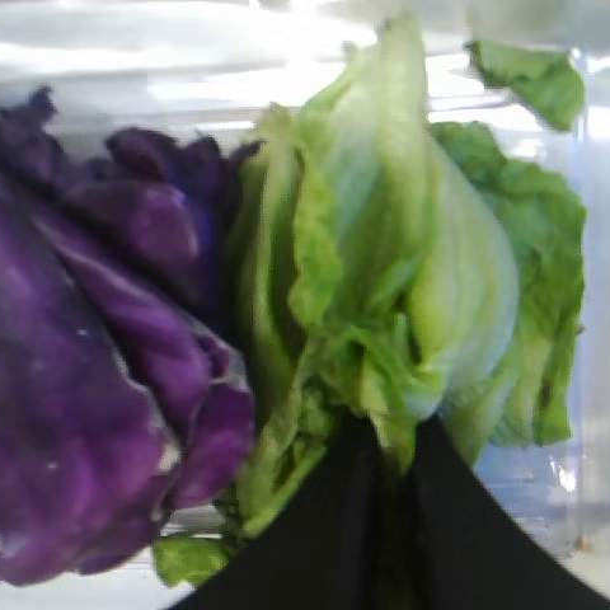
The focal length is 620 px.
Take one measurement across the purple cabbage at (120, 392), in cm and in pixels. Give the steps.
Physical size ≈ 8.4 cm
Edges: (120, 131), (120, 563)
Apparent size = 563 - 131 = 432 px
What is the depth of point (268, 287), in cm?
10.9
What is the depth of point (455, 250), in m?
0.107
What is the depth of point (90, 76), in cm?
13.1
